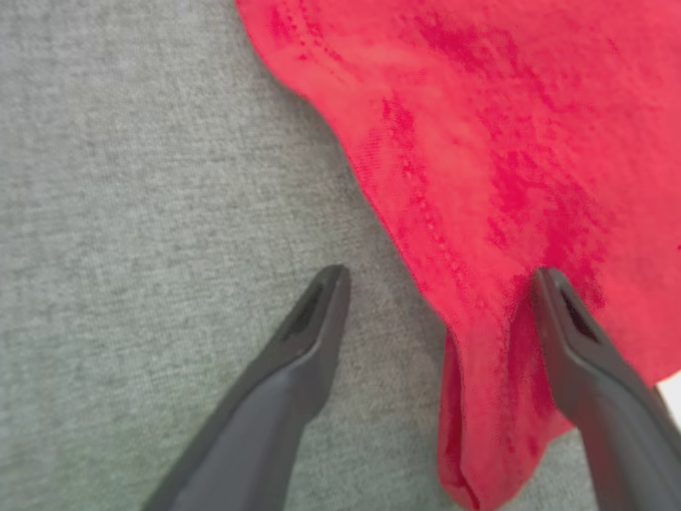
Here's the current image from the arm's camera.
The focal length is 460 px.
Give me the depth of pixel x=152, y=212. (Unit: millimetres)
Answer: Around 99 millimetres.
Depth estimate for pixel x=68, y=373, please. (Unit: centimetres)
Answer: 9.2 centimetres from the camera.
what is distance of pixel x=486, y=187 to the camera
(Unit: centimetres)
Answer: It's about 10.3 centimetres away.
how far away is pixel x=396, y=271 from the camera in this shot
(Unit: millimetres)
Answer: 103 millimetres.
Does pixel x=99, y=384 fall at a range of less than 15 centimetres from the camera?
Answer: yes
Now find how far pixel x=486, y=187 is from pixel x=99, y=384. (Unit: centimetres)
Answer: Best guess: 8.8 centimetres.
